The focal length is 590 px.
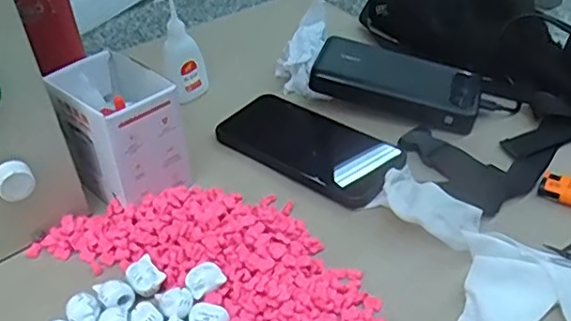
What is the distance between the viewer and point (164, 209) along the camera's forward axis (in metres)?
0.444

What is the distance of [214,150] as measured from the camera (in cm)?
53.3

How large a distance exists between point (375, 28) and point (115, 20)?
328mm

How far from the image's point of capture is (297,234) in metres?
0.440

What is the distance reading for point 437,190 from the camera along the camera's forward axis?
44.5cm

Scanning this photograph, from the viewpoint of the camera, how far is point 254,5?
2.526 ft

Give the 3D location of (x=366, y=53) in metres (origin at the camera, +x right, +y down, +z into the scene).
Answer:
(0.079, -0.104, 0.572)

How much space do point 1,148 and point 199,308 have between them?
171 millimetres

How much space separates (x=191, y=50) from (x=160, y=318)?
0.952 feet

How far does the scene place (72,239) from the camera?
442 millimetres

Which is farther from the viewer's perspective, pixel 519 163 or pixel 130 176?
pixel 519 163

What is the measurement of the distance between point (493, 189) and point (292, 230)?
6.45 inches

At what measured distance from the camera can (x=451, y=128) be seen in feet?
1.746

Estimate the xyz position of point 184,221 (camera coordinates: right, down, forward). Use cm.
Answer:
(-7.4, 4.5, 43.0)

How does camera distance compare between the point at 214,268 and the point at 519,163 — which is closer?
the point at 214,268

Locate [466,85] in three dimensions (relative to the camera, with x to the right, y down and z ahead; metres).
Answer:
(0.171, -0.071, 0.556)

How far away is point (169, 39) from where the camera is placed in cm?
56.7

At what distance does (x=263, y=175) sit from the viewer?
0.506 metres

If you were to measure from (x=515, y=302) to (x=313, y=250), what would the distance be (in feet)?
0.461

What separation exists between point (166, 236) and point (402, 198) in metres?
0.178

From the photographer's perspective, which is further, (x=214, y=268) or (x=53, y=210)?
(x=53, y=210)

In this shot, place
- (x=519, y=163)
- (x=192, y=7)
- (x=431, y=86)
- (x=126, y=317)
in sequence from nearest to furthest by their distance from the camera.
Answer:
(x=126, y=317), (x=519, y=163), (x=431, y=86), (x=192, y=7)

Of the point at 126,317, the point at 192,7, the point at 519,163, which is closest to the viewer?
the point at 126,317
